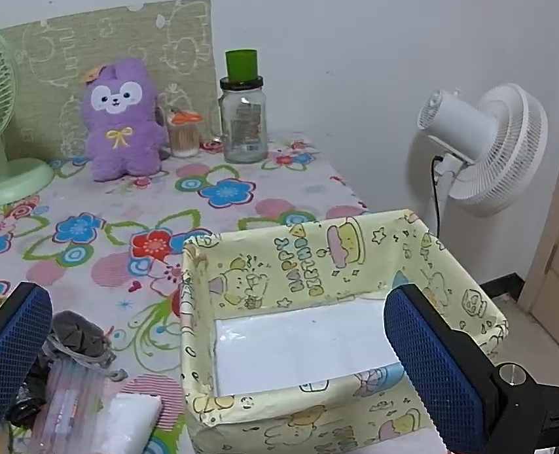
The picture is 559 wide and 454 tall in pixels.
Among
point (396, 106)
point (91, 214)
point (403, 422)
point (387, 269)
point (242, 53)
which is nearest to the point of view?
point (403, 422)

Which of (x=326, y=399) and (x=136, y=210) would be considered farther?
(x=136, y=210)

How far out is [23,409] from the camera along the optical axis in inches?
8.99

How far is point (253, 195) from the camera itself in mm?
574

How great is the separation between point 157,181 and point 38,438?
1.485 feet

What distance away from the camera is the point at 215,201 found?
562 millimetres

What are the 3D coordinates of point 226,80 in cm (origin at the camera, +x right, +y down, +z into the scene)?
(-8.2, -23.6, 61.5)

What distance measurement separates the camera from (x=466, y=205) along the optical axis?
2.505 ft

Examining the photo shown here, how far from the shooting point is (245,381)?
29.9 centimetres

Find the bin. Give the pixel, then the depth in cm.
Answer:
[325,267], 33.9 cm

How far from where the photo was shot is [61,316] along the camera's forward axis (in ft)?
0.933

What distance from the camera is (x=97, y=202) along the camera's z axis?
563mm

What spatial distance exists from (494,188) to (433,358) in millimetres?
703

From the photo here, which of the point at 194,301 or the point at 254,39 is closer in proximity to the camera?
the point at 194,301

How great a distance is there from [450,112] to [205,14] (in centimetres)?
49.7

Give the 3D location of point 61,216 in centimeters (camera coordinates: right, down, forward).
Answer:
(-31.3, -0.9, 52.5)

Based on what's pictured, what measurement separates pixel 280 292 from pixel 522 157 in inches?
22.07

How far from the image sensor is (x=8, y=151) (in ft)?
2.210
